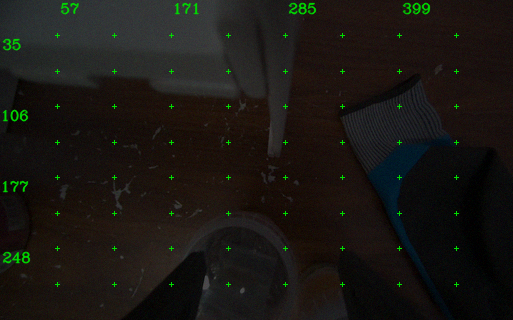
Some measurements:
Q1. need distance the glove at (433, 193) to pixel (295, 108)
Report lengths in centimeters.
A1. 13.8

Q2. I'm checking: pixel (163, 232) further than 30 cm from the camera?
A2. nope

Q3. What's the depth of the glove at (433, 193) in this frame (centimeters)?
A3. 15.1

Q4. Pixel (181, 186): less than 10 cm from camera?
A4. nope

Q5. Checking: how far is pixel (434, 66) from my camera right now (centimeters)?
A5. 17.7

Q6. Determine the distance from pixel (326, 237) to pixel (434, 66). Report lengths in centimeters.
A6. 19.0

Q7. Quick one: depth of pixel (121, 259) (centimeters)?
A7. 17.3

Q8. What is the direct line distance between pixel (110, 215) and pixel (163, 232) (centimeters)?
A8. 5.8

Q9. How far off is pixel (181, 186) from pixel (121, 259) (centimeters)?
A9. 8.7

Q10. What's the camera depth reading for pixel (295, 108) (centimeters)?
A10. 18.0

